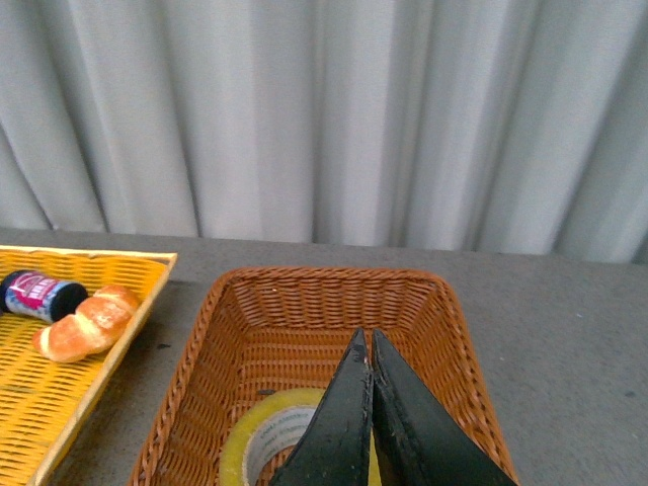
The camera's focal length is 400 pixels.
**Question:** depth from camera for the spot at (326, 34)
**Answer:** 0.474 meters

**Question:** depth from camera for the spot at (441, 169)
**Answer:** 0.546 meters

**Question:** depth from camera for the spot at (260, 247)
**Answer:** 0.591 meters

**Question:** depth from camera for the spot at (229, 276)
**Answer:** 0.417 meters

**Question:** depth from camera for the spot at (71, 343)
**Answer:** 0.368 meters

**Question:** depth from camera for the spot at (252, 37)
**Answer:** 0.441 meters

